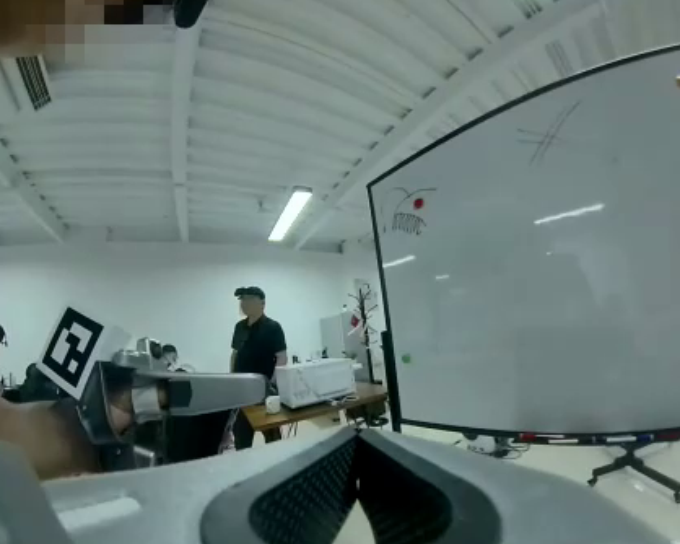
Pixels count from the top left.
Q: How far does the red magnet seen at (418, 202) lie from the point of view of this shot? Report lengths in feet.
A: 2.5 feet
Q: Judging by depth only, is the surface at (156, 313) nearer to the viewer than the surface at (238, 346)? Write 1 for yes and 0 for no.
A: 0
Q: How far does the camera sit from the surface at (358, 191)? Report lengths in feet.
A: 9.4 feet
Q: What distance is the surface at (243, 95) from the camera at? Report lengths in feet.
A: 5.4 feet
Q: How far is the surface at (540, 364) from me, looking through this camera? Report lengths in feet.
A: 1.4 feet
Q: Using depth, how far is the red magnet seen at (418, 202) from the surface at (288, 178)? Report lengths in feet.
A: 7.4 feet
Q: Depth reading at the surface at (288, 178)? Report lengths in feet.
A: 8.9 feet
